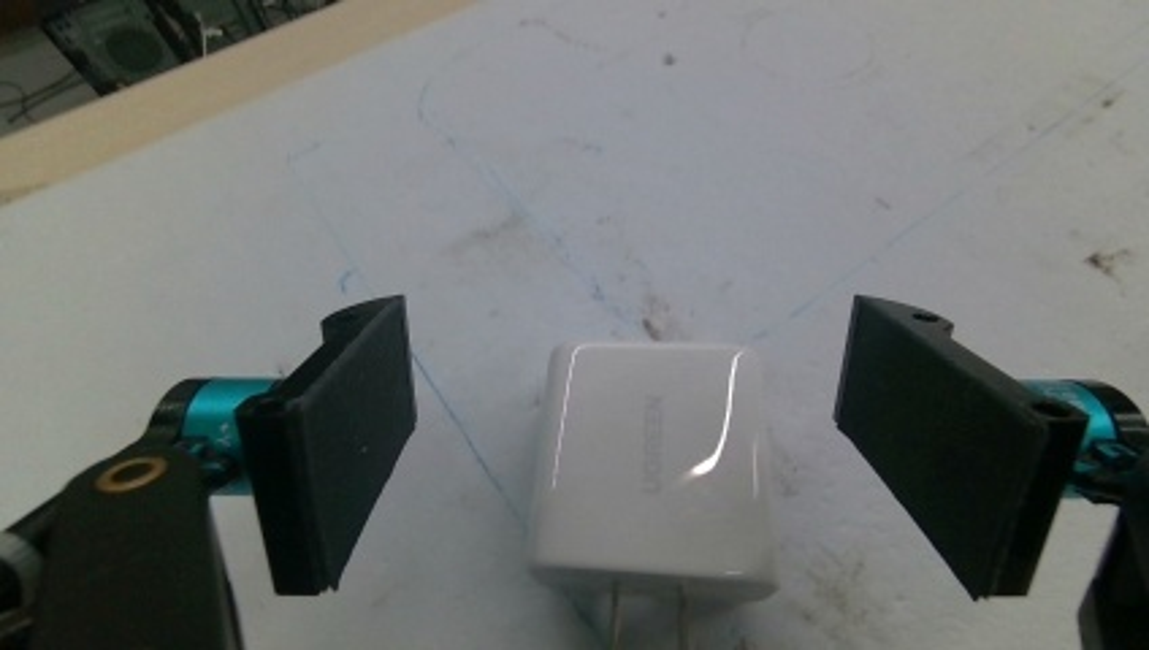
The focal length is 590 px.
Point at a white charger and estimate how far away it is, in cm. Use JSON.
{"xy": [651, 505], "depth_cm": 11.0}
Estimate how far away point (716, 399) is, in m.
0.121
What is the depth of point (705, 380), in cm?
12.4
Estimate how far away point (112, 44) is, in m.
1.057
